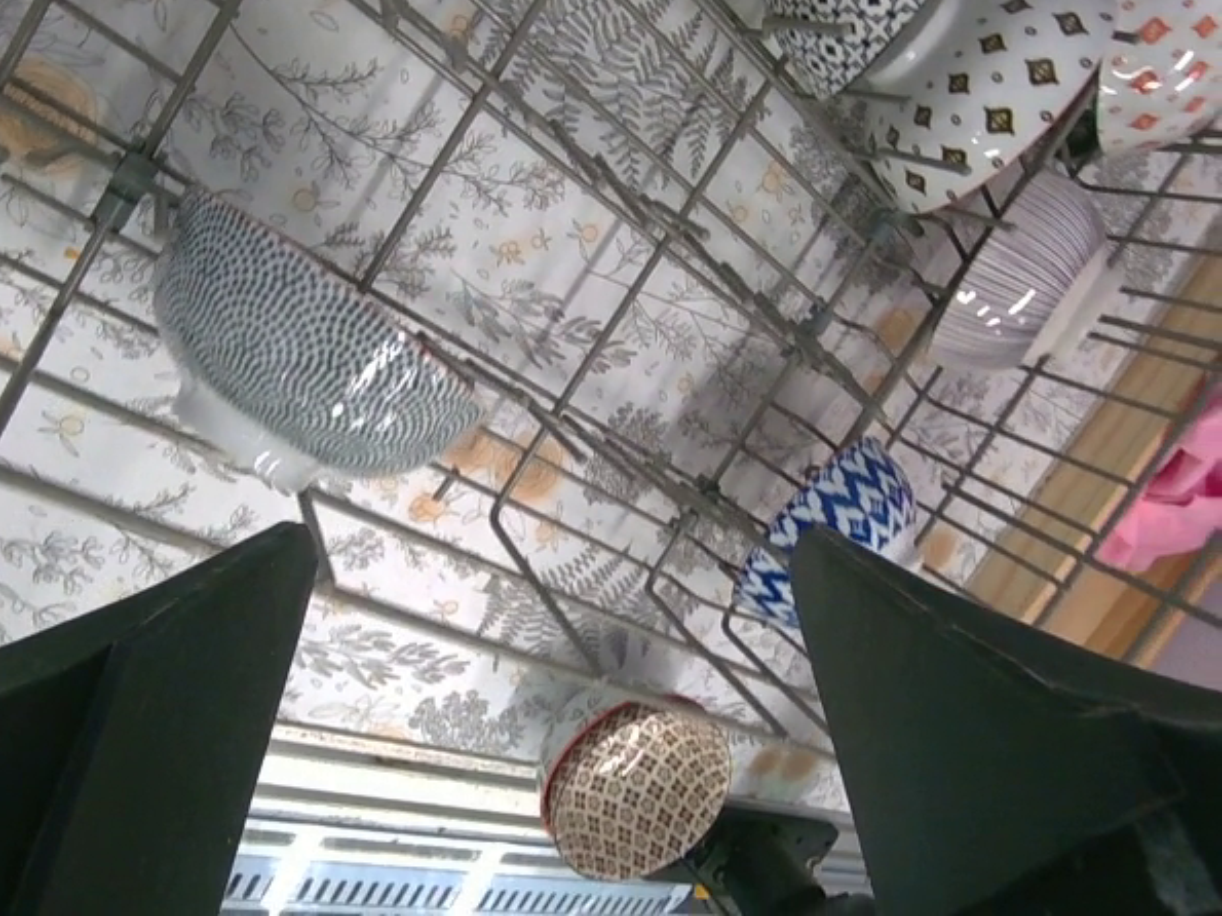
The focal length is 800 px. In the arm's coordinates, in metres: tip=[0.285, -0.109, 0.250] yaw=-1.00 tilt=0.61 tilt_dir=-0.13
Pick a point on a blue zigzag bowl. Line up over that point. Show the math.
Blue zigzag bowl: pixel (859, 495)
Spot straight below the gripper: (421, 378)
Offset right in the image ≈ 0.218 m
Offset up in the image ≈ -0.106 m
Image right, in the arm's axes = (cos(yaw), sin(yaw)) = (cos(-1.00), sin(-1.00)) = (0.540, -0.841)
Image up, in the arm's axes = (-sin(yaw), cos(yaw)) = (0.841, 0.540)
Move = offset right * image right + offset up * image up = 0.218 * (0.540, -0.841) + (-0.106) * (0.841, 0.540) = (0.029, -0.241) m
Goal = tip + move = (0.285, -0.109) + (0.029, -0.241) = (0.314, -0.350) m
Length of the move = sqrt(0.029^2 + (-0.241)^2) = 0.243 m
Already lined up (within 0.02 m)? 0.243 >= 0.02, so no
